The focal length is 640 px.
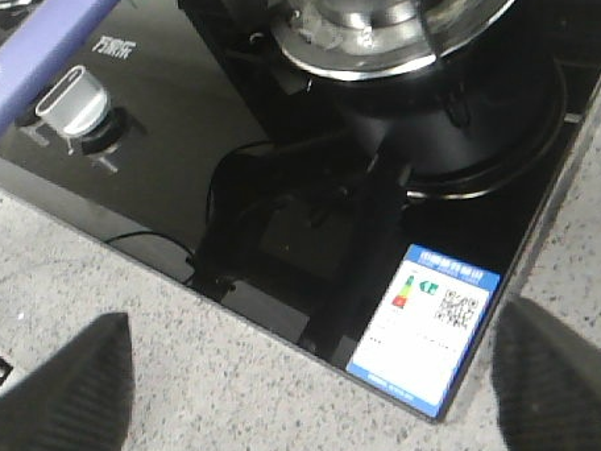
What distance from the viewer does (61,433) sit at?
8.9 cm

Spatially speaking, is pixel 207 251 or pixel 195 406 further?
pixel 207 251

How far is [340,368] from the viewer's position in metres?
0.301

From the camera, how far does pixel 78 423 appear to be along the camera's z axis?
0.094 metres

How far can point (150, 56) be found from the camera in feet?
1.627

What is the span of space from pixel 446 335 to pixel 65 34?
0.201 m

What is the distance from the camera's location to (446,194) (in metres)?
0.322

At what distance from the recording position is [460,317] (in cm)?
28.8

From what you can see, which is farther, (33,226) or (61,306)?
(33,226)

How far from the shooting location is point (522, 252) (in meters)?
0.293

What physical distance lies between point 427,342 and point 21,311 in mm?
263

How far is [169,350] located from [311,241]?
0.095 m

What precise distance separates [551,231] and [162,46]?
33.1 centimetres

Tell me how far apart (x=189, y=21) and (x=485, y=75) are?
0.828 feet

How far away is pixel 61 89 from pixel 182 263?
0.543 feet

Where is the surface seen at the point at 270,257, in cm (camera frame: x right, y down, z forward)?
(-1.6, 1.7, 35.1)

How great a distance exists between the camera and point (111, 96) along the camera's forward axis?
490 mm

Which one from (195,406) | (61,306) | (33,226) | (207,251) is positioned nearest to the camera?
(195,406)

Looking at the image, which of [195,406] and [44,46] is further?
[195,406]

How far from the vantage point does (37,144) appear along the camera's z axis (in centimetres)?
49.9

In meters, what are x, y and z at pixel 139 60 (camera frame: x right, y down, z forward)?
(-0.126, -0.129, 0.500)

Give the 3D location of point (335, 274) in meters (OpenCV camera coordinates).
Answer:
(0.018, 0.025, 0.328)

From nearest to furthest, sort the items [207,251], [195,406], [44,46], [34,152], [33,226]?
[44,46] < [195,406] < [207,251] < [33,226] < [34,152]
